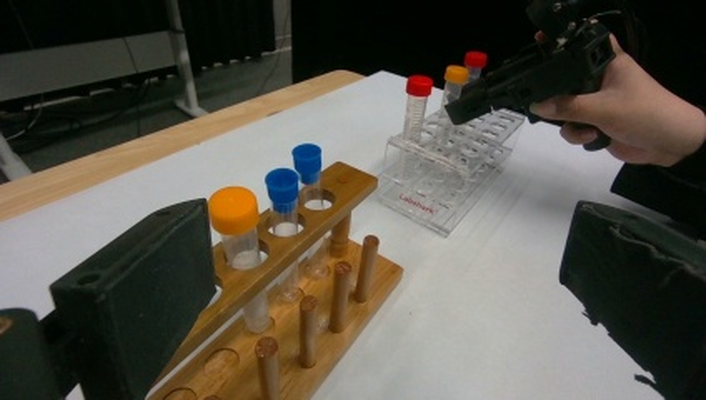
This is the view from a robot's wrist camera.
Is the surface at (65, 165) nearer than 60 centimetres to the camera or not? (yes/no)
yes
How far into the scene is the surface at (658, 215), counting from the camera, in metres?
0.384 metres
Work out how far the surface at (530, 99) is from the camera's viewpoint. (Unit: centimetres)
29.8 centimetres
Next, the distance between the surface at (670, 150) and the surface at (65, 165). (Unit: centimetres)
60.2 centimetres
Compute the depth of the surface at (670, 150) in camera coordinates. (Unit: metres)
0.298 metres
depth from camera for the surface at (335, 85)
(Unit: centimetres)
66.8 centimetres
